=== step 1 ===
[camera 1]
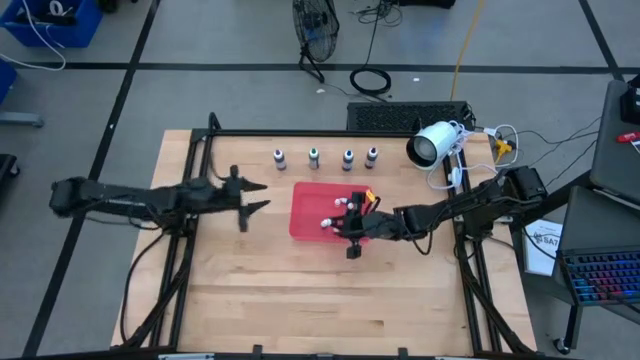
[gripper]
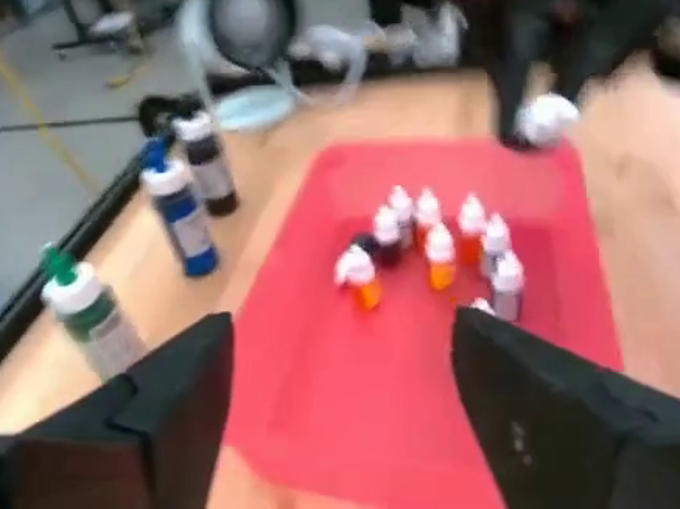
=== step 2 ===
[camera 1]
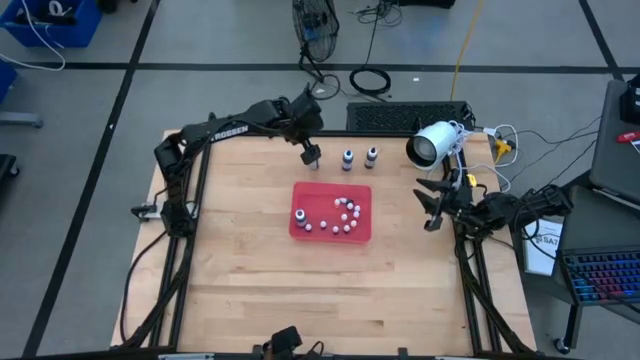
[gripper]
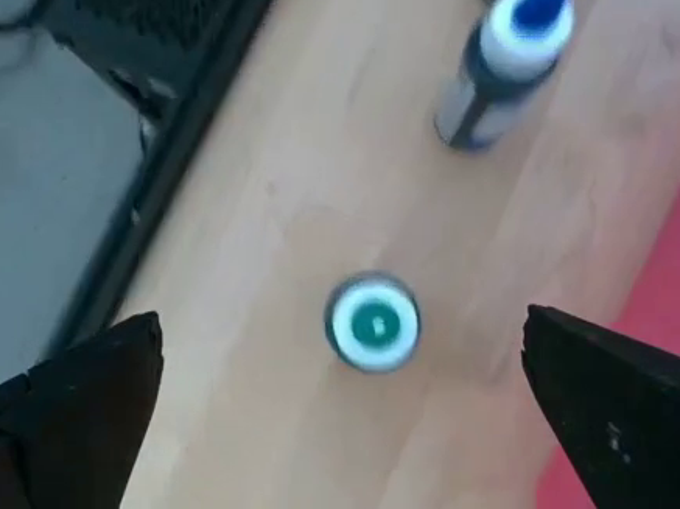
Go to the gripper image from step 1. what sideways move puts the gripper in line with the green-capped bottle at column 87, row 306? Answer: 12.8 centimeters left
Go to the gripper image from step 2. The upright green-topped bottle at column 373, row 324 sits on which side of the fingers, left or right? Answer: right
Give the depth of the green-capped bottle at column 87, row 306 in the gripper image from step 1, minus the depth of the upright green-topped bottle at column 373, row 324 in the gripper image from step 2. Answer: 13.8 centimeters
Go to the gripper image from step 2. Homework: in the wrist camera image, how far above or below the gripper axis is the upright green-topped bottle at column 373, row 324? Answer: 2.2 centimeters down
